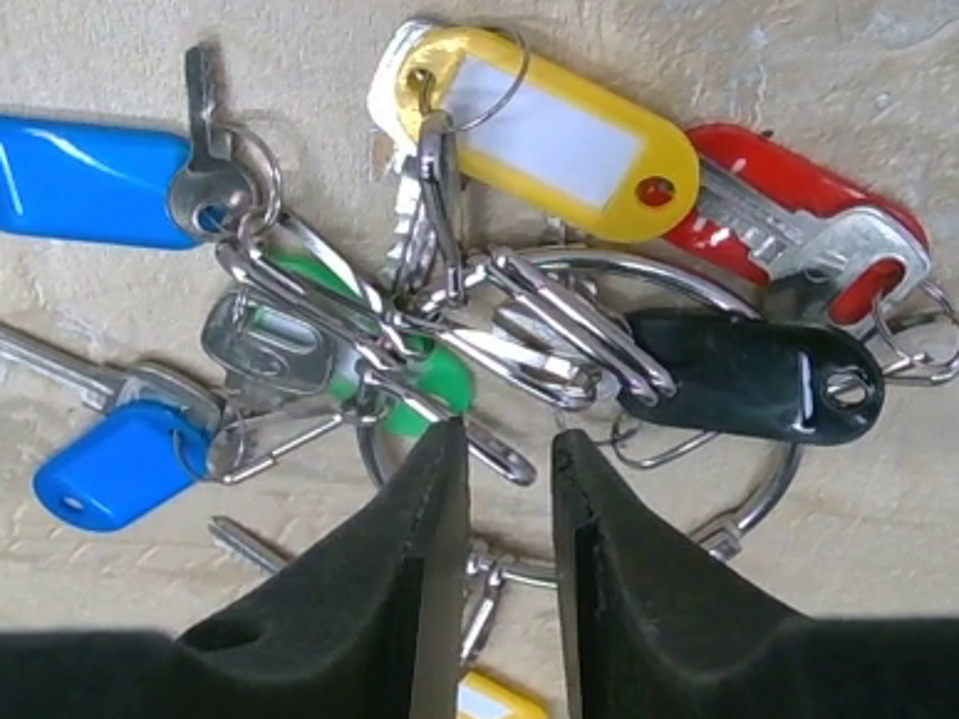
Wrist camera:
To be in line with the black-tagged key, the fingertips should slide 45 millimetres to the right.
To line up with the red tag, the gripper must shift right.
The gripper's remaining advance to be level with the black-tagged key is 13 millimetres.
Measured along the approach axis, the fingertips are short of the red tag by 33 millimetres.
